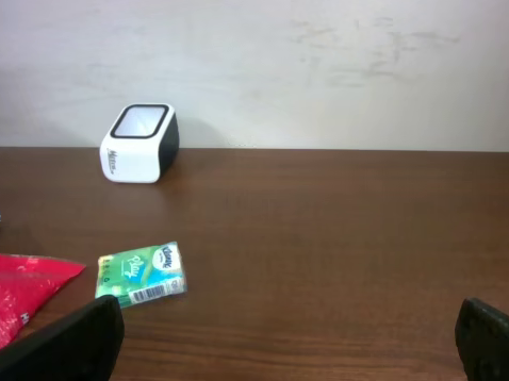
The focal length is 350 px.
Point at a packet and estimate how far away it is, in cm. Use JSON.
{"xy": [140, 278], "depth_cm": 31.1}
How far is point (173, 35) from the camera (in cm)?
55.2
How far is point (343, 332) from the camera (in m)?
0.29
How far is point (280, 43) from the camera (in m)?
0.55
